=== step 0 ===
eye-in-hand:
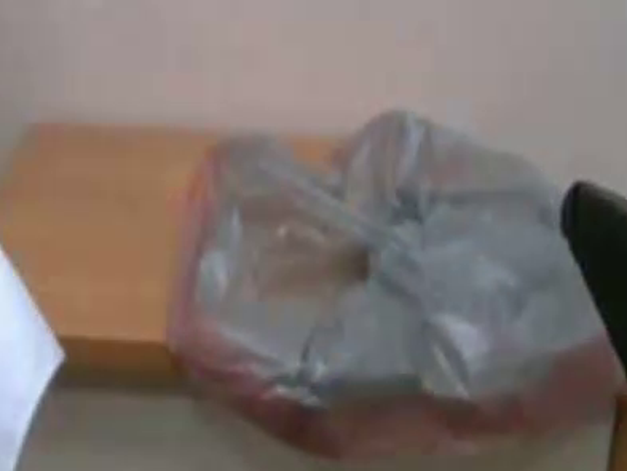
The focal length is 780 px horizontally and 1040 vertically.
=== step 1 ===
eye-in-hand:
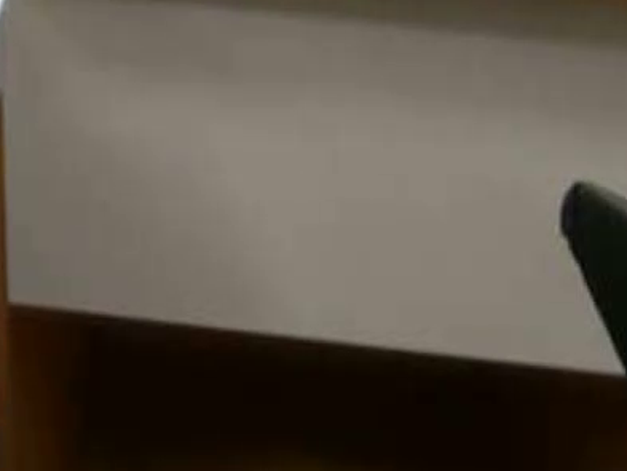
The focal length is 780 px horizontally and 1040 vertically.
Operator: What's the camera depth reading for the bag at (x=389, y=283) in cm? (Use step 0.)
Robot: ~41.0 centimetres
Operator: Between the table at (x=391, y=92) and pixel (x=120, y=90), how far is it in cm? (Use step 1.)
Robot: ~12.5 centimetres
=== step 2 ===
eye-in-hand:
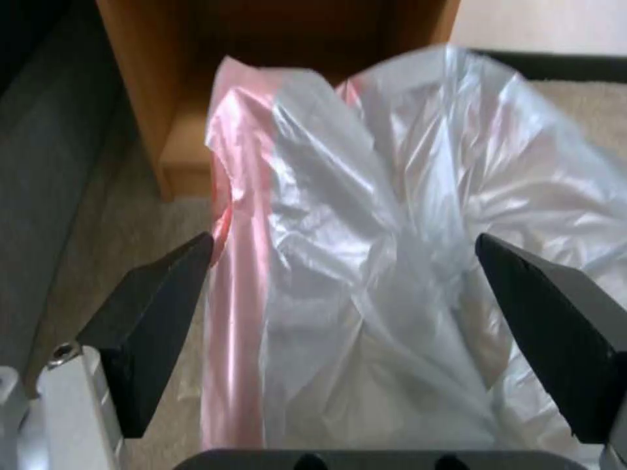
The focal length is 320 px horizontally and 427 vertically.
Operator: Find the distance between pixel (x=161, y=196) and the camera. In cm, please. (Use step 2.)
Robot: ~53.2 centimetres
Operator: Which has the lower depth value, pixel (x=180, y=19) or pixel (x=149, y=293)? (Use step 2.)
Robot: pixel (x=149, y=293)
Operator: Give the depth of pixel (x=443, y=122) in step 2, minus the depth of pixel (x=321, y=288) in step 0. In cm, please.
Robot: -26.8 centimetres
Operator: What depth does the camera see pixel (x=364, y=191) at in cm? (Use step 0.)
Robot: ~50.2 centimetres
